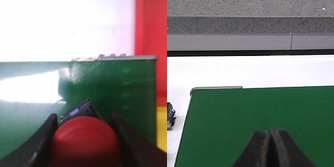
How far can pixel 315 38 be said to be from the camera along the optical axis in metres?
0.565

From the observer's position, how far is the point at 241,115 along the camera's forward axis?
370 mm

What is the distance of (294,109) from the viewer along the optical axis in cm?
37.5

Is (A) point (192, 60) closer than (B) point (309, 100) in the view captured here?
No

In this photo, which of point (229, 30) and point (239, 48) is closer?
point (229, 30)

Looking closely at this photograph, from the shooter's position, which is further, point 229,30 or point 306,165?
point 229,30

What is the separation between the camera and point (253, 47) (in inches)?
23.10

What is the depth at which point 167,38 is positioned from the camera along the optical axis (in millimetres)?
572

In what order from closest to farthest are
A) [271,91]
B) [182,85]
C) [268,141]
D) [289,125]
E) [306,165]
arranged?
1. [306,165]
2. [268,141]
3. [289,125]
4. [271,91]
5. [182,85]

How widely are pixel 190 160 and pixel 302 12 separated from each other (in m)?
0.363

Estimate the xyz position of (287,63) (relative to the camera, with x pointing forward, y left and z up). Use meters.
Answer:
(0.567, -0.080, 0.044)

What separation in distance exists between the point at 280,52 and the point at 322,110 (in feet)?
0.823

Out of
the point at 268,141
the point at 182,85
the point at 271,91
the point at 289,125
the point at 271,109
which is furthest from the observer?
the point at 182,85

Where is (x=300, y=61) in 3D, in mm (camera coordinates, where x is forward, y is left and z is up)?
(569, -110, 48)

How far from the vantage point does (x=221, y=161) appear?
1.039ft

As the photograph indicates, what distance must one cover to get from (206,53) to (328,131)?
0.353 meters

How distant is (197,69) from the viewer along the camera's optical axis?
0.560 meters

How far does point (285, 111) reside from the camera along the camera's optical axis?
37.2 centimetres

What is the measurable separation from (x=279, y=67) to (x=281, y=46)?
0.177 feet

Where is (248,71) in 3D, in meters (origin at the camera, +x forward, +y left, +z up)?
(0.548, 0.005, 0.024)

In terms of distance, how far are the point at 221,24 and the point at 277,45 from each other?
5.09 inches

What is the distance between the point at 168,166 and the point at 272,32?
32.3 cm

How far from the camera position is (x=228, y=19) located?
1.741ft
